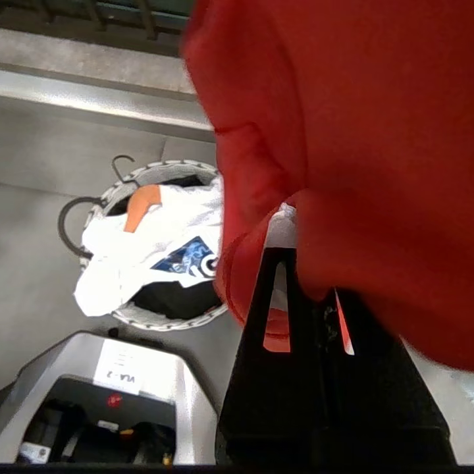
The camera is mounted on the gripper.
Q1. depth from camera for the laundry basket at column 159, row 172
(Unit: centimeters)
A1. 85.6 cm

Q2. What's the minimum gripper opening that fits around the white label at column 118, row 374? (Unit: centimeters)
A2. 9.1 cm

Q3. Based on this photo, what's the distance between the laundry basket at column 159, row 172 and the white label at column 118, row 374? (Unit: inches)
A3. 16.5 in

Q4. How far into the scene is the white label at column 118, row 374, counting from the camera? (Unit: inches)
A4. 33.6 in

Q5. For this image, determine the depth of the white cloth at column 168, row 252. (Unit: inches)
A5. 31.7 in

